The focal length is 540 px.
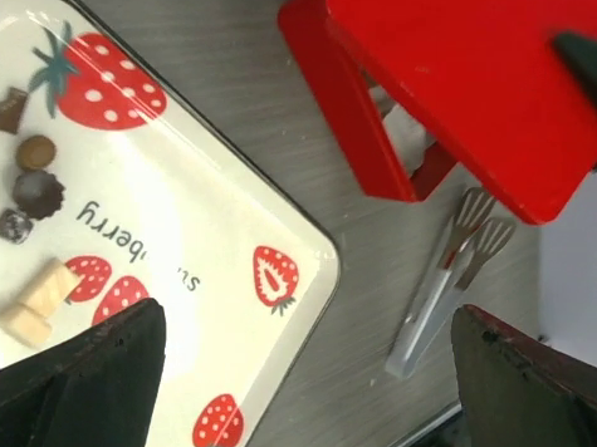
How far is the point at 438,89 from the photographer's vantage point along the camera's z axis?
32.9cm

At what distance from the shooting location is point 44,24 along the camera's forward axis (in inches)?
13.28

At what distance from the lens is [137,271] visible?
1.310 ft

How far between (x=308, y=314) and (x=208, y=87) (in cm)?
21.8

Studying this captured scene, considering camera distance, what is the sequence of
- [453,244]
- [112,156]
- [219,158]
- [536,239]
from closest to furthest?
[112,156], [219,158], [453,244], [536,239]

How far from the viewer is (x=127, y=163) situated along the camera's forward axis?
38.3 centimetres

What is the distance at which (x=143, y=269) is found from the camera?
40.3 cm

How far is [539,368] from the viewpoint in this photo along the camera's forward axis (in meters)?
0.093

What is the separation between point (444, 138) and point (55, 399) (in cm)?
29.3

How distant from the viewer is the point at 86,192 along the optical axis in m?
0.369

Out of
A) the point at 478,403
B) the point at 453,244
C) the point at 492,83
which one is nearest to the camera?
the point at 478,403

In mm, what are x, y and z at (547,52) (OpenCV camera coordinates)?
(162, -111, 351)

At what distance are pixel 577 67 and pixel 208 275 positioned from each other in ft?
0.999

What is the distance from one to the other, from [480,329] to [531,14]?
0.301 metres

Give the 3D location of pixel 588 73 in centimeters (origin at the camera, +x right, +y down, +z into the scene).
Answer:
(18.9, -9.7, 34.9)

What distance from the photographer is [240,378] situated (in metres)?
0.471

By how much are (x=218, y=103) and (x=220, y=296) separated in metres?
0.154

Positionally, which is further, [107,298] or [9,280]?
[107,298]

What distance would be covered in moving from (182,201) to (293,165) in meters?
0.109

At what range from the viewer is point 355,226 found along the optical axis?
534mm

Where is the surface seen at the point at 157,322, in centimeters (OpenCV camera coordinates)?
(-3.7, 2.6, 14.3)

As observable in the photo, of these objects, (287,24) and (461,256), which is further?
(461,256)

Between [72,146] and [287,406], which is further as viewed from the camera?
[287,406]
